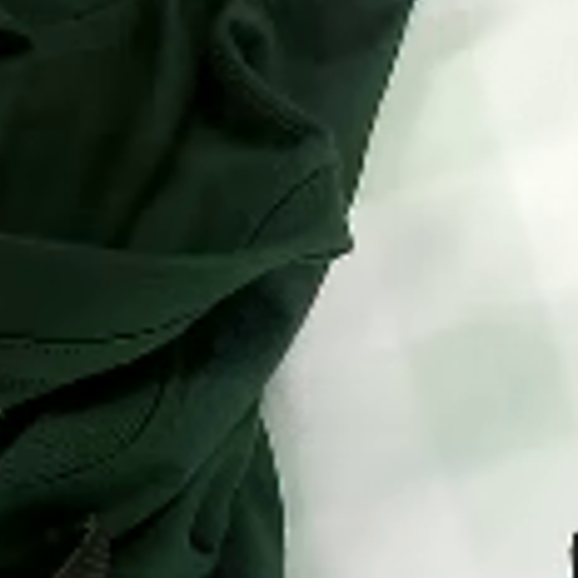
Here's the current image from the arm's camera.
Query: How far is the spot at pixel (271, 12) from where the picture was taken?
(A) 0.083m
(B) 0.154m
(C) 0.284m
(D) 0.525m
Result: C
Query: camera to the spot at pixel (196, 62) distance pls
(A) 0.281m
(B) 0.194m
(C) 0.406m
Result: A
Query: How much distance separates the camera from the spot at pixel (480, 421)?
(A) 0.682m
(B) 3.142m
(C) 1.463m
(D) 0.317m
Result: D
Query: Depth reading at the spot at pixel (411, 450)?
(A) 0.319m
(B) 0.147m
Result: A
Query: In this picture, how far from the camera is the spot at pixel (455, 455)?
(A) 0.061m
(B) 0.183m
(C) 0.106m
(D) 0.319m
Result: D
Query: So how far away from us is the spot at pixel (286, 361) in this picture?
(A) 0.643m
(B) 0.318m
Result: B
Query: Roughly how far is the spot at pixel (286, 361) from the spot at pixel (480, 421) in the actual scene?
(A) 0.054m
(B) 0.165m
(C) 0.095m
(D) 0.288m
Result: A
